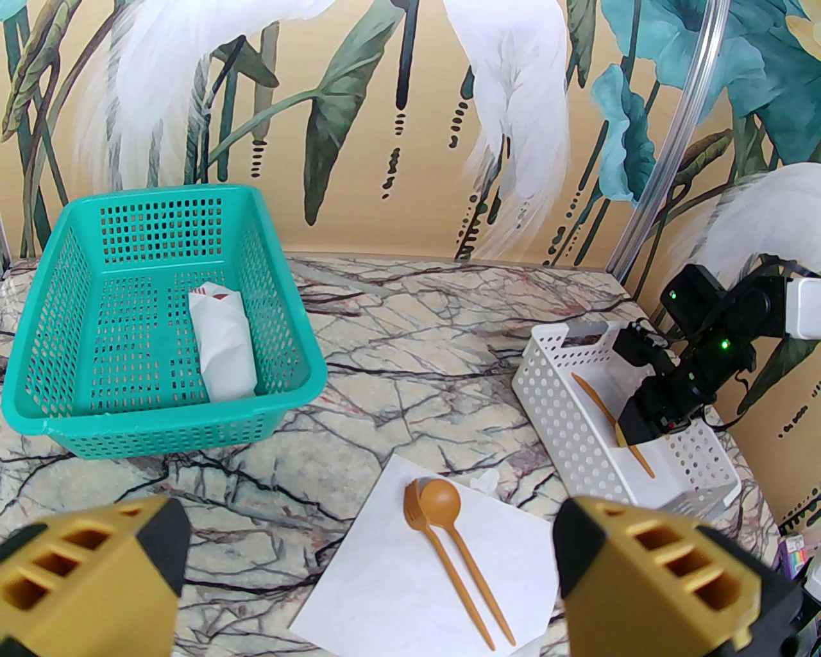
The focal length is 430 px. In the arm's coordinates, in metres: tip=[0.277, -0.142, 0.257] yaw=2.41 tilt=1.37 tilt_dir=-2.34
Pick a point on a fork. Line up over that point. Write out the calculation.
Fork: pixel (414, 516)
Where the gripper would land: (294, 633)
Gap right in the image ≈ 0.096 m
Gap up in the image ≈ 0.107 m
Image right, in the arm's axes = (cos(yaw), sin(yaw)) = (cos(2.41), sin(2.41)) = (-0.744, 0.668)
Image up, in the arm's axes = (-sin(yaw), cos(yaw)) = (-0.668, -0.744)
Move = gap right * image right + gap up * image up = 0.096 * (-0.744, 0.668) + 0.107 * (-0.668, -0.744) = (-0.143, -0.015) m
New position = tip + move = (0.277, -0.142) + (-0.143, -0.015) = (0.134, -0.157) m
Distance to move = sqrt((-0.143)^2 + (-0.015)^2) = 0.144 m
Already lined up (within 0.02 m)? 0.144 >= 0.02, so no
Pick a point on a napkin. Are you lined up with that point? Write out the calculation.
Napkin: pixel (215, 307)
Where the gripper would land: (294, 633)
Gap right in the image ≈ -0.113 m
Gap up in the image ≈ 0.314 m
Image right, in the arm's axes = (cos(yaw), sin(yaw)) = (cos(2.41), sin(2.41)) = (-0.744, 0.668)
Image up, in the arm's axes = (-sin(yaw), cos(yaw)) = (-0.668, -0.744)
Move = gap right * image right + gap up * image up = -0.113 * (-0.744, 0.668) + 0.314 * (-0.668, -0.744) = (-0.126, -0.309) m
New position = tip + move = (0.277, -0.142) + (-0.126, -0.309) = (0.151, -0.451) m
Distance to move = sqrt((-0.126)^2 + (-0.309)^2) = 0.334 m
Lined up (within 0.02 m)? 0.334 >= 0.02, so no
